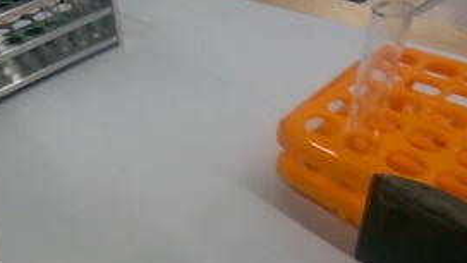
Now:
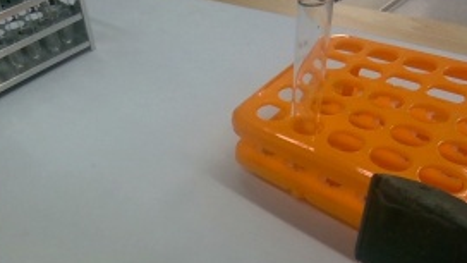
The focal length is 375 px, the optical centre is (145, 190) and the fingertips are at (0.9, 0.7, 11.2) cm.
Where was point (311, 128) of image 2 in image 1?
[364, 145]
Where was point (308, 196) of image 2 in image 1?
[355, 218]
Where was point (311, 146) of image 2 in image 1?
[362, 165]
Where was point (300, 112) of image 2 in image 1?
[354, 128]
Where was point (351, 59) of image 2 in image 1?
[405, 72]
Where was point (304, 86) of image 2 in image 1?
[361, 100]
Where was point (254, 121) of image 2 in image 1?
[302, 133]
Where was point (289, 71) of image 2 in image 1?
[340, 82]
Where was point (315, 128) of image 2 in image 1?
[368, 145]
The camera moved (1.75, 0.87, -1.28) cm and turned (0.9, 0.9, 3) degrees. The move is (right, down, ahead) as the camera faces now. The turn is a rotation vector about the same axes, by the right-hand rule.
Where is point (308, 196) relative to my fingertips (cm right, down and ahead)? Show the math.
In image 1: (355, 218)
Lens distortion: small
Corrected for the turn = (355, 218) rotated by (-0.9, -0.9, -3) degrees = (349, 213)
Shift in x = 349 - 308 = 41 px
Pixels from centre = 349 - 145 = 204 px
Depth = (focal length · move right - pixels from centre · move ahead) / shift = (375 · 1.75 - 204 · (-1.28)) / 41 = (656.25 - (-261.12)) / 41 = 917.37 / 41 = 22.4 cm
Right of the camera = (x - centre x) · depth / focal length = (308 - 145) · 22.4 / 375 = 9.7 cm
Down from the camera = (y - centre y) · depth / focal length = (196 - 190) · 22.4 / 375 = 0.4 cm
From the fingertips = (right, down, depth) - fingertips = (9.7, 0.4, 22.4) - (0.9, 0.7, 11.2) = (8.8, -0.3, 11.2) cm
If I closed now, would that point be between the fingertips? no
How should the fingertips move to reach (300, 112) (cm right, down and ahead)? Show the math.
In image 1: (354, 128)
Lens distortion: small
Corrected for the turn = (354, 128) rotated by (-0.9, -0.9, -3) degrees = (342, 124)
Shift in x = 342 - 300 = 42 px
Pixels from centre = 342 - 145 = 197 px
Depth = (focal length · move right - pixels from centre · move ahead) / shift = (375 · 1.75 - 197 · (-1.28)) / 42 = (656.25 - (-252.16)) / 42 = 908.41 / 42 = 21.6 cm
Right of the camera = (x - centre x) · depth / focal length = (300 - 145) · 21.6 / 375 = 8.9 cm
Down from the camera = (y - centre y) · depth / focal length = (112 - 190) · 21.6 / 375 = -4.5 cm
From the fingertips = (right, down, depth) - fingertips = (8.9, -4.5, 21.6) - (0.9, 0.7, 11.2) = (8.0, -5.2, 10.4) cm
If I closed now, would that point be between the fingertips? no
